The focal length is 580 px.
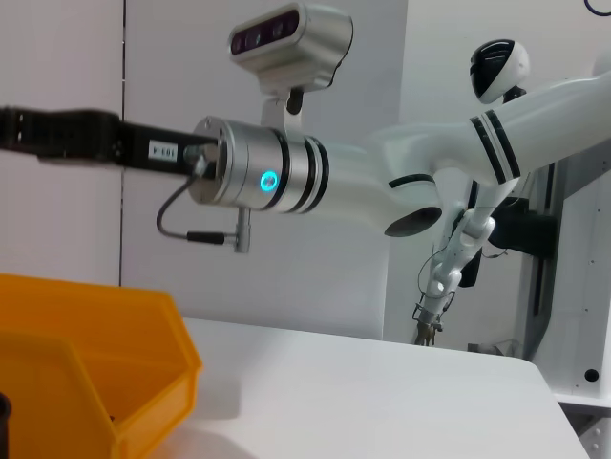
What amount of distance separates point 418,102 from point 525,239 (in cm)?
73.0

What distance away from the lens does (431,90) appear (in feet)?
7.51

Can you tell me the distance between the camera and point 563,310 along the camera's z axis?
1.80 meters

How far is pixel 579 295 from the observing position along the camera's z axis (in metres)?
1.78

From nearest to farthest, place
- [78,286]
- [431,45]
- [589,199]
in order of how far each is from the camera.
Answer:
[78,286], [589,199], [431,45]

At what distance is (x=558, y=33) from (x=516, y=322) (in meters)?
1.10

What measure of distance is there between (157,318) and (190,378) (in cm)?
5.8

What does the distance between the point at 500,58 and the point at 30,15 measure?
1608mm

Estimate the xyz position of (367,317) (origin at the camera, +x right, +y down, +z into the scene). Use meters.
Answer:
(0.097, 0.122, 0.830)

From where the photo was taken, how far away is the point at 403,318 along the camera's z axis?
2387 millimetres

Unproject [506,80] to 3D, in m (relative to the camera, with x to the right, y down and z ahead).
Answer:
(0.671, -0.490, 1.899)

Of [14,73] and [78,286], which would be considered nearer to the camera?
[78,286]

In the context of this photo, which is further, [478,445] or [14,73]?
[14,73]

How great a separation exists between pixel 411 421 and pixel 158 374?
24.0cm

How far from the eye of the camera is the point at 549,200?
74.48 inches

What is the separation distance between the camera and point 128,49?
0.84 m

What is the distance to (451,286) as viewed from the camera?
5.995 feet

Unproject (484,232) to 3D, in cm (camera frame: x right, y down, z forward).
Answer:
(56.8, 0.2, 179.1)

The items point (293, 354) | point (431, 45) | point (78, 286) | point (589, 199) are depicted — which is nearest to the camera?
point (78, 286)

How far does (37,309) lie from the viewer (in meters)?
0.52

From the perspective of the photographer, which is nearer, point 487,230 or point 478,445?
point 478,445

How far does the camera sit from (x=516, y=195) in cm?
201.8

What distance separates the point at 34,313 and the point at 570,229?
1.65m
